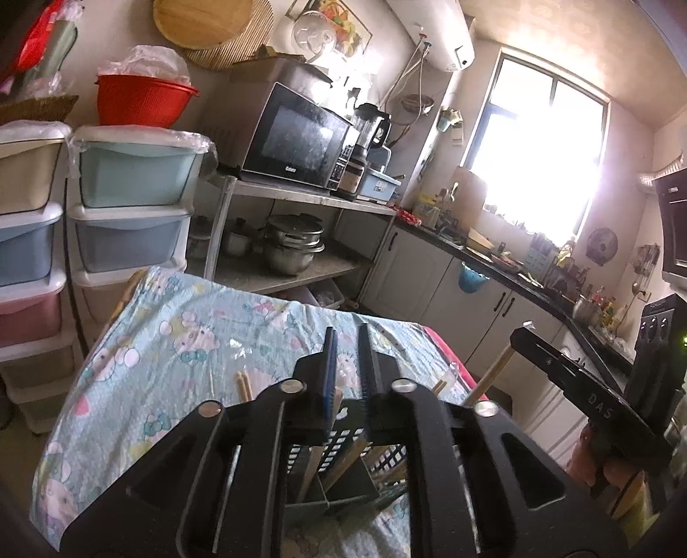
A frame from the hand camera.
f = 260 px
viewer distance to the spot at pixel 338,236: 179.7 cm
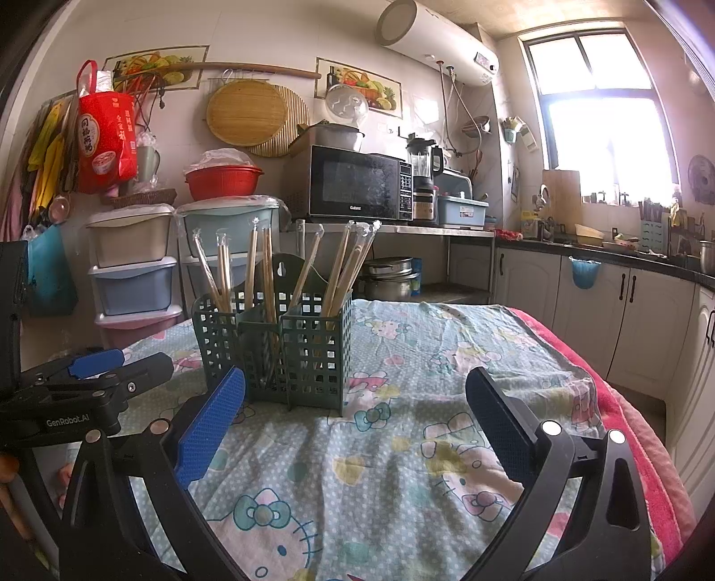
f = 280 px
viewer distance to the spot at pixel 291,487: 17.0 cm
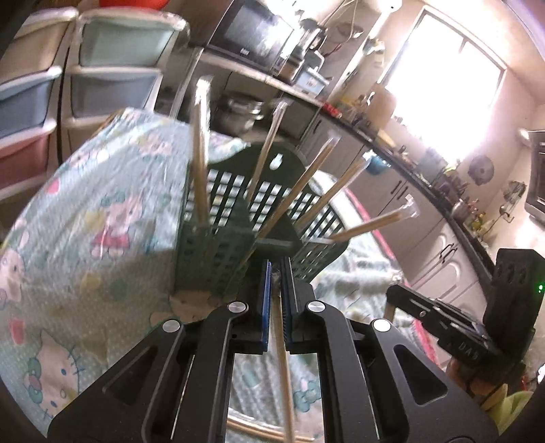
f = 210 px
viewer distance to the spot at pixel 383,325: 6.4 cm
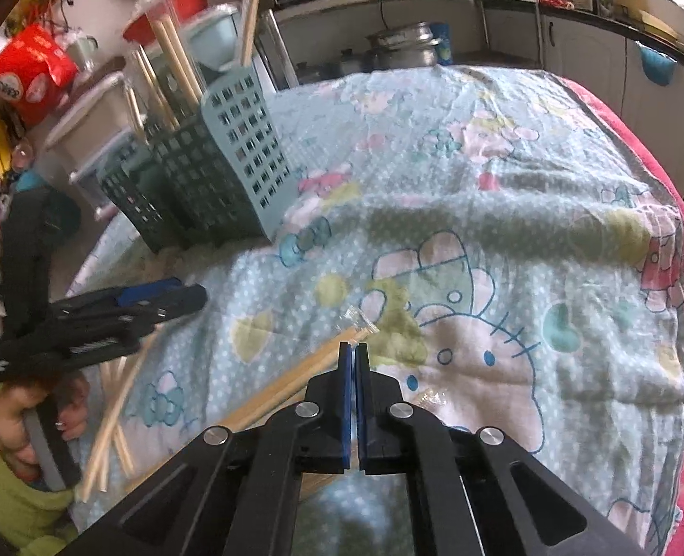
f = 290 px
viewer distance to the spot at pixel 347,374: 9.8 cm
